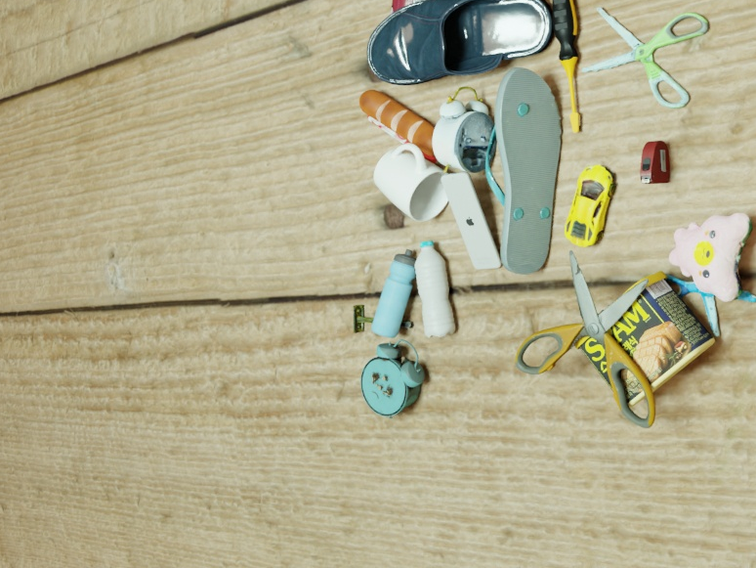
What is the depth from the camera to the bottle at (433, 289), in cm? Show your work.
Edge pixels: (426, 240), (441, 337)
True span across the view ≈ 13.9 cm
Apparent span = sqrt((441 - 426)^2 + (337 - 240)^2) = 98 px
Focal length ≈ 900 px
Distance = focal length * true span / apparent span = 900 * 13.9 / 98 = 127.7 cm
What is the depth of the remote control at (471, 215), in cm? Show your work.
Edge pixels: (452, 172), (489, 269)
True span across the view ≈ 14.1 cm
Apparent span = sqrt((489 - 452)^2 + (269 - 172)^2) = 104 px
Distance = focal length * true span / apparent span = 900 * 14.1 / 104 = 122.0 cm
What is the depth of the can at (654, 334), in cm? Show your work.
Edge pixels: (600, 373), (685, 304)
True span across the view ≈ 13.2 cm
Apparent span = sqrt((685 - 600)^2 + (373 - 304)^2) = 109 px
Distance = focal length * true span / apparent span = 900 * 13.2 / 109 = 109.0 cm
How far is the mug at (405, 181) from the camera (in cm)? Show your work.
Edge pixels: (382, 156), (443, 210)
True span across the view ≈ 11.4 cm
Apparent span = sqrt((443 - 382)^2 + (210 - 156)^2) = 81 px
Distance = focal length * true span / apparent span = 900 * 11.4 / 81 = 126.7 cm
